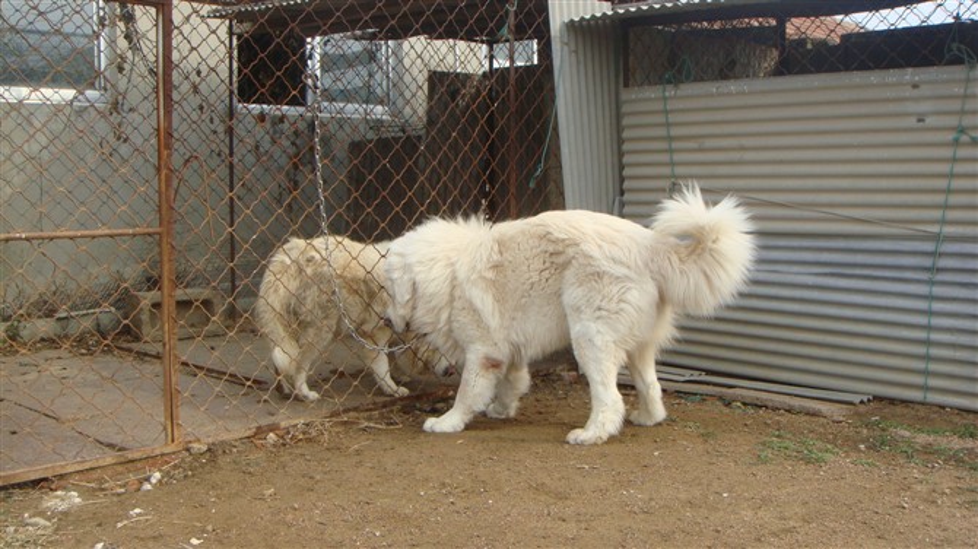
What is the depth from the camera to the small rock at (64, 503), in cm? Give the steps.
Edges: (41, 506), (82, 498)
Actual span across the line of sight ≈ 17.2 cm
Span in pixels = √((82 − 41)² + (506 − 498)²) = 42 px
Focal length ≈ 940 px
Depth = focal length × actual span / span in pixels = 940 × 17.2 / 42 = 385.0 cm
